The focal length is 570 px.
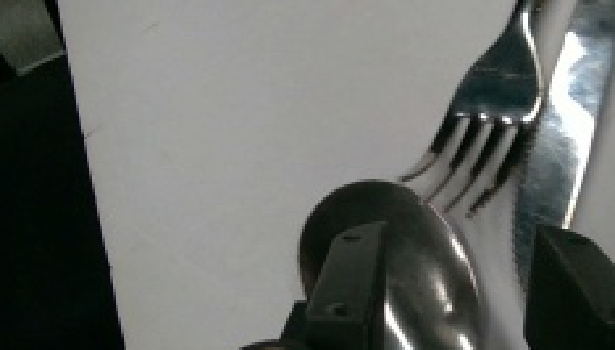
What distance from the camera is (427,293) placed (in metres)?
0.108

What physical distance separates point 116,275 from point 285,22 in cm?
9.4

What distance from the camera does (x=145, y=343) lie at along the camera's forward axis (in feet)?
0.482

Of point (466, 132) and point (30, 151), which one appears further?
point (30, 151)

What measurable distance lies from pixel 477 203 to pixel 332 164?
0.136 feet

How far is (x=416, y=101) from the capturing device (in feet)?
0.524

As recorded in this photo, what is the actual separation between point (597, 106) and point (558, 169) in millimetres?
22

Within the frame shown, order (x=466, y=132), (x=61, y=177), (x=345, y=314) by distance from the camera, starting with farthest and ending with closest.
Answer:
(x=61, y=177) > (x=466, y=132) > (x=345, y=314)

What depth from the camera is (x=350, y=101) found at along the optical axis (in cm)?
16.7

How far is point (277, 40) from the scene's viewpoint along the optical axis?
7.50 inches

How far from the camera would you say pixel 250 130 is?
174 millimetres

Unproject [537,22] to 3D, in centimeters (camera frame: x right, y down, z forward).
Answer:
(6.6, -4.4, 15.9)

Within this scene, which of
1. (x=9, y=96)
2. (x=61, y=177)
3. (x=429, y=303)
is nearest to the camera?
(x=429, y=303)

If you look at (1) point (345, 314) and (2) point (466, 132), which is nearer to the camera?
(1) point (345, 314)

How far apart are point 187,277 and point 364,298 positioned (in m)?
0.087

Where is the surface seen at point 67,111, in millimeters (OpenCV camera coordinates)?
(-115, -30, 304)

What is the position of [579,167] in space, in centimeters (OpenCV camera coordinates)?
(6.6, -0.2, 13.1)

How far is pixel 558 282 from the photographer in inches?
3.10

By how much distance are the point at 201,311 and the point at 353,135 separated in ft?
0.202

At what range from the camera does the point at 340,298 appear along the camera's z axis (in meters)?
0.075

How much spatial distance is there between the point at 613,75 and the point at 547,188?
41 mm

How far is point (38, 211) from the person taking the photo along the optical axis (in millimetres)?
273

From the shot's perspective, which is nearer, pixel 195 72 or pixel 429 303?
pixel 429 303
